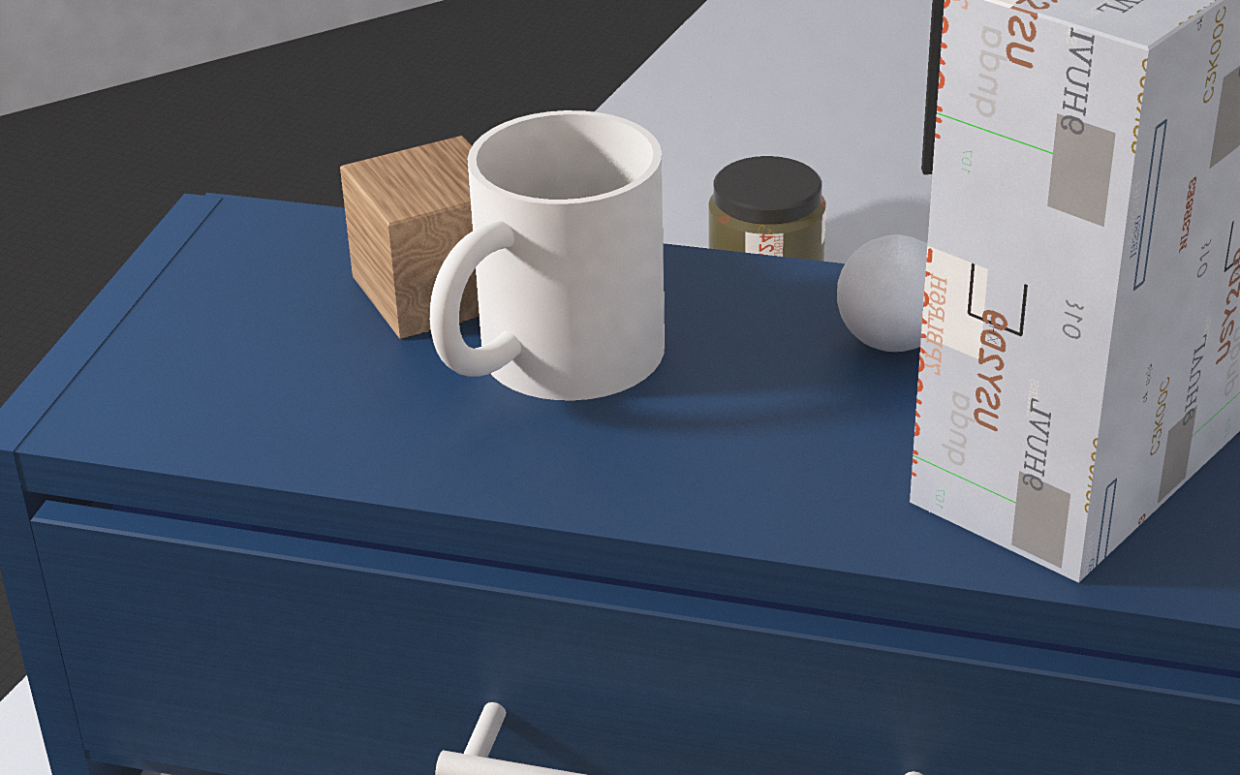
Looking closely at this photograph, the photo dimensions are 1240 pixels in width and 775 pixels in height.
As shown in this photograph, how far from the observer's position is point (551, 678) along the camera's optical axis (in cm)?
71.3

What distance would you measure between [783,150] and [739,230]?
0.903 feet

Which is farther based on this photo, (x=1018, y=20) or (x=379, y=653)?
(x=379, y=653)

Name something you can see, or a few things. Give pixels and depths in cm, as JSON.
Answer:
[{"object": "ball", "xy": [884, 293], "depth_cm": 74.4}, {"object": "block", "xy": [409, 229], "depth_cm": 76.2}]

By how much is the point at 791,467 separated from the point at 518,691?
0.122m

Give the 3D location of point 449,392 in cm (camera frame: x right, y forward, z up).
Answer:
(-6.2, 75.7, -0.2)

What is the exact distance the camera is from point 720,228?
1535 millimetres

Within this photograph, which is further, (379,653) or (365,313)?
(365,313)

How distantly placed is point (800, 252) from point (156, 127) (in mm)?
2057

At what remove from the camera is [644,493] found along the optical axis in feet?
2.314

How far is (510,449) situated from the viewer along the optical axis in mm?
728

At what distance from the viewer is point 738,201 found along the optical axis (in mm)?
1517

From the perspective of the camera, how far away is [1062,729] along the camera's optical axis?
0.668m

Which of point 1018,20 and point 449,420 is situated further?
point 449,420

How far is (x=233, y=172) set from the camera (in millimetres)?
3232

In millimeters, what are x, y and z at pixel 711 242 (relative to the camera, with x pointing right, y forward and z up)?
(68, 1557, 108)

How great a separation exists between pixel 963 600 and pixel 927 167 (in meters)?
0.904

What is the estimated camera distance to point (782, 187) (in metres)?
1.532
